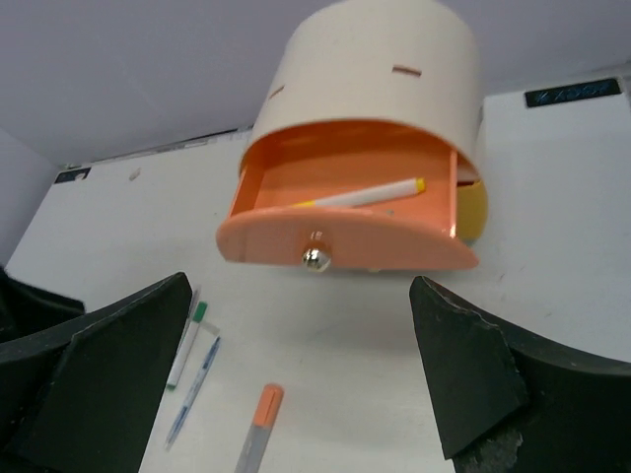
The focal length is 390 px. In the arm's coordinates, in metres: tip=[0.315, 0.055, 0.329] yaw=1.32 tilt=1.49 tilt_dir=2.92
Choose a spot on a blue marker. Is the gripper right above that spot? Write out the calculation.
Blue marker: at (207, 365)
Where the gripper would land: (418, 419)
Offset right in the image ~ -0.263 m
Offset up in the image ~ 0.079 m
Image right, in the arm's axes = (cos(yaw), sin(yaw)) = (cos(1.32), sin(1.32)) = (0.248, 0.969)
Image up, in the arm's axes = (-sin(yaw), cos(yaw)) = (-0.969, 0.248)
Move = offset right * image right + offset up * image up = -0.263 * (0.248, 0.969) + 0.079 * (-0.969, 0.248) = (-0.142, -0.235) m
Goal = tip + move = (0.315, 0.055) + (-0.142, -0.235) = (0.173, -0.180) m
Length of the move = sqrt((-0.142)**2 + (-0.235)**2) = 0.275 m
Lined up (within 0.02 m)? 0.275 >= 0.02, so no
